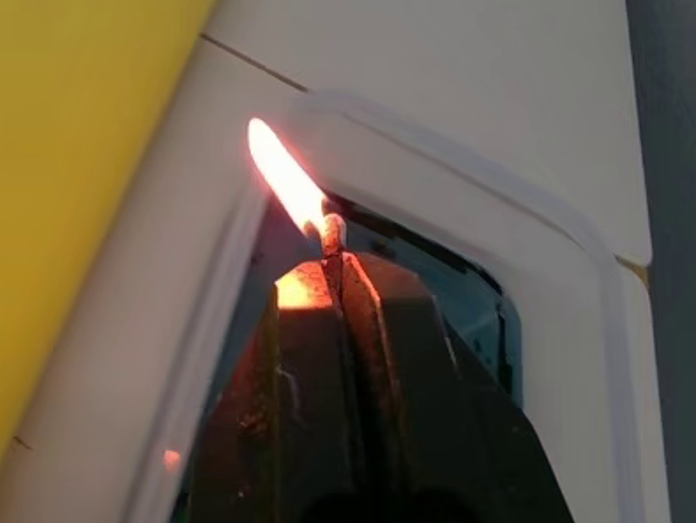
> Give the range difference of the burning match at (331,237) relative to pixel (285,350). [cm] Format: JSON
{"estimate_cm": 2.9}
> Please estimate how far pixel (297,288) lies from the burning match at (331,237). [cm] Format: JSON
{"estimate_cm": 1.9}
> Between pixel (393,350) and pixel (490,384), how far is it? [cm] Format: JSON
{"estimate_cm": 1.1}
> How far away from the viewer does pixel (315,283) sit? [cm] Format: JSON
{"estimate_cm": 8.6}
> depth from camera for pixel (393,350)
[cm] Format: JSON
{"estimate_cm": 7.2}
